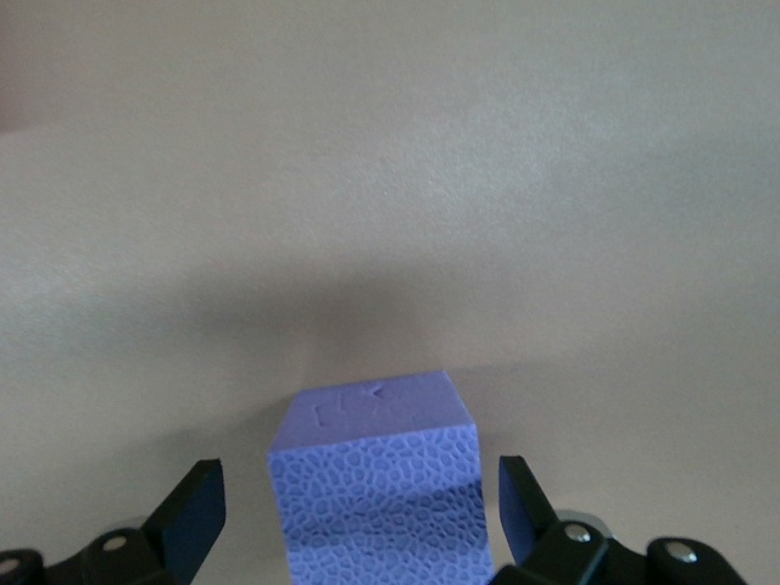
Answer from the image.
Q1. In the gripper frame, how far must I translate up or down so I'm aligned with the purple foam cube at pixel (374,460)?
A1. Looks like 15 mm up.

Q2. Compute the lateral displacement of the purple foam cube at pixel (374,460) from the center of the fingertips.
A2. It's 5 mm right.

